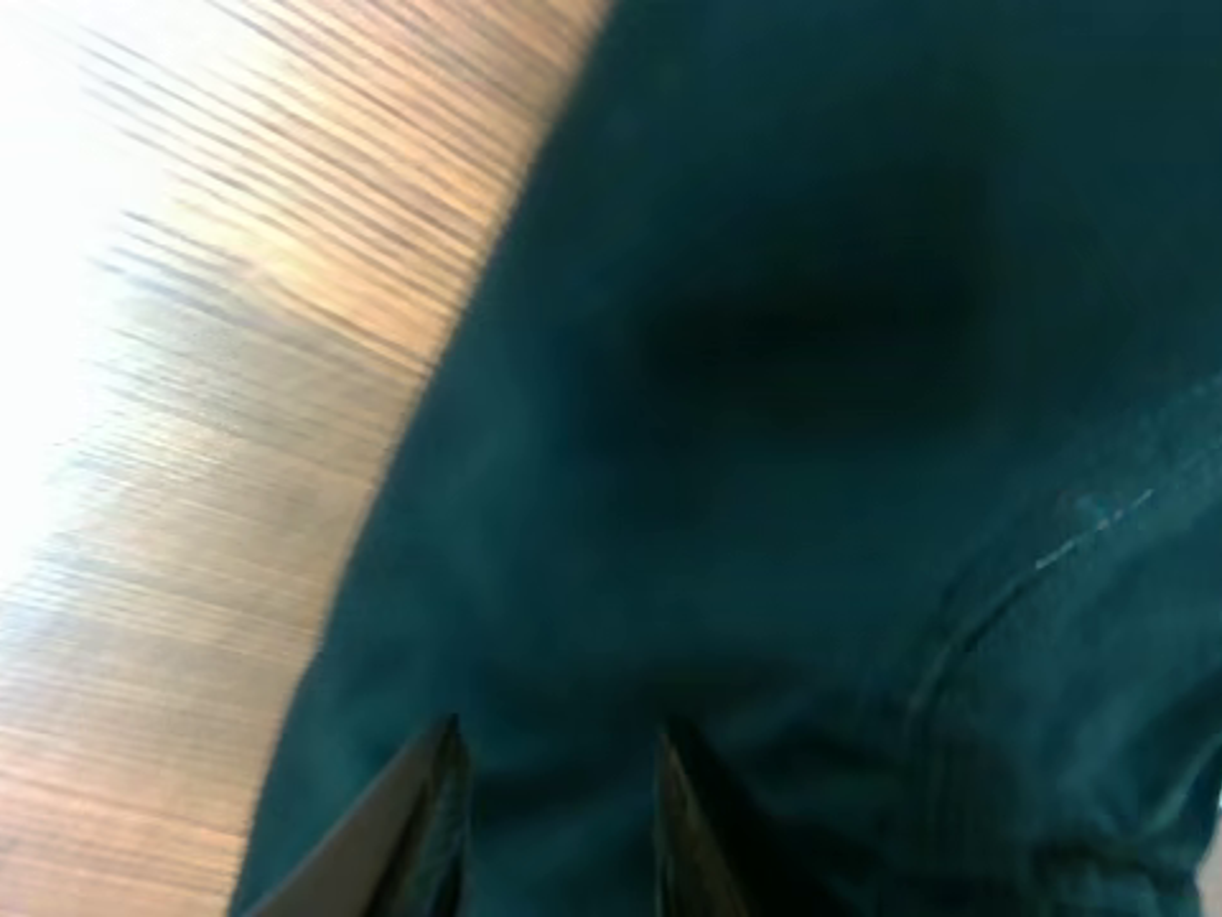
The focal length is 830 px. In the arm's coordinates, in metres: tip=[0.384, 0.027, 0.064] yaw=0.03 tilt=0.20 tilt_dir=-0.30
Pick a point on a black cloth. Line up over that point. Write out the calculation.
Black cloth: at (882, 485)
Where the gripper would land: (491, 434)
Offset right in the image ≈ 0.089 m
Offset up in the image ≈ -0.023 m
Image right, in the arm's axes = (cos(yaw), sin(yaw)) = (cos(0.03), sin(0.03)) = (1.000, 0.030)
Image up, in the arm's axes = (-sin(yaw), cos(yaw)) = (-0.030, 1.000)
Move = offset right · image right + offset up · image up = 0.089 · (1.000, 0.030) + (-0.023) · (-0.030, 1.000) = (0.090, -0.020) m
New position = tip + move = (0.384, 0.027) + (0.090, -0.020) = (0.474, 0.007) m
Distance to move = √(0.090² + (-0.020)²) = 0.092 m
Lined up to begin with (within 0.02 m)? 0.092 ≥ 0.02, so no
